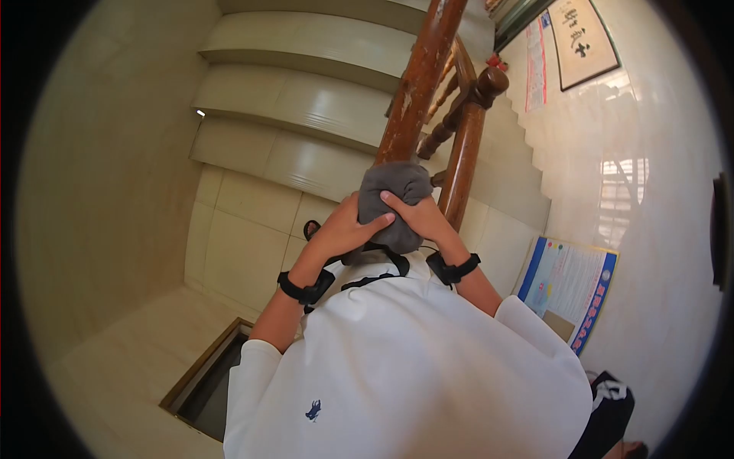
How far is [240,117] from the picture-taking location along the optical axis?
1.10m

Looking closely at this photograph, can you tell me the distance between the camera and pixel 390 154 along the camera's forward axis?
1.627ft

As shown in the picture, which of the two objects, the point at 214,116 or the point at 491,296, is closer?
the point at 491,296

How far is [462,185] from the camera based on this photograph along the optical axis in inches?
24.81

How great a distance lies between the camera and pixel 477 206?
1.50 m

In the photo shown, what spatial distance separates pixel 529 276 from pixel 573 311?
50.7 centimetres

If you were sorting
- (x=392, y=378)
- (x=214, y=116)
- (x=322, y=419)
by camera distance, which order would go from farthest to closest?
(x=214, y=116) → (x=392, y=378) → (x=322, y=419)

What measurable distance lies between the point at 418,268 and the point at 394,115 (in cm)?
33.8

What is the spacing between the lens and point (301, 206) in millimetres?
1358

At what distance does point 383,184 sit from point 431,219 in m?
0.10

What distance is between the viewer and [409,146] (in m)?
0.49

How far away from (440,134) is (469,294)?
81.8cm

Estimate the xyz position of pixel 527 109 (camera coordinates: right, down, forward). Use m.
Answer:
(1.630, -1.275, 1.789)

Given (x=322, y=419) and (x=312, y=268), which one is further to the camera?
(x=312, y=268)

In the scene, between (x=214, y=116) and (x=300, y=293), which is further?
(x=214, y=116)

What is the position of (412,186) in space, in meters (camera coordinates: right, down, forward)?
(0.068, -0.075, 0.378)

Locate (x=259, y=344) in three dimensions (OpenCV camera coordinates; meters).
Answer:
(-0.187, 0.189, 0.331)

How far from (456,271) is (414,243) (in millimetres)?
91

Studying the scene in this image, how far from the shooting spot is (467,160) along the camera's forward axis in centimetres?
62.2

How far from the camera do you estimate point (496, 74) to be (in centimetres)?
48.4

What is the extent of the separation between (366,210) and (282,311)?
21.7 cm

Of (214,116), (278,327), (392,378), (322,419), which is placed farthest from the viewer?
(214,116)

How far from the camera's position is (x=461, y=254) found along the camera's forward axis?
387 millimetres
